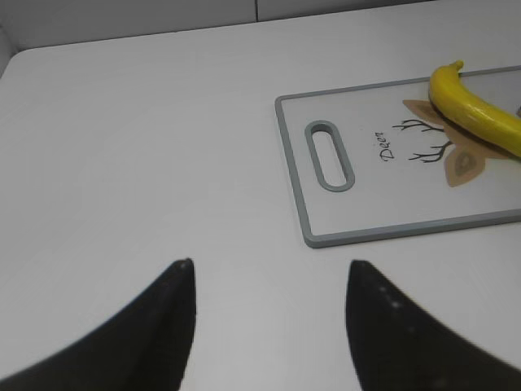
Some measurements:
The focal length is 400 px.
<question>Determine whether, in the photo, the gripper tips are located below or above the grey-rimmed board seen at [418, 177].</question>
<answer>Below.</answer>
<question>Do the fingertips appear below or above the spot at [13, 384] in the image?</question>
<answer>Above.</answer>
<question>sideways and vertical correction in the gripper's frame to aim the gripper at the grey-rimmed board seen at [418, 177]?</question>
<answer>16.1cm right, then 6.9cm down.</answer>
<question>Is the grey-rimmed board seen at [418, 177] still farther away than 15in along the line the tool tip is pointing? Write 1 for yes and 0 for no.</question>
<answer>0</answer>
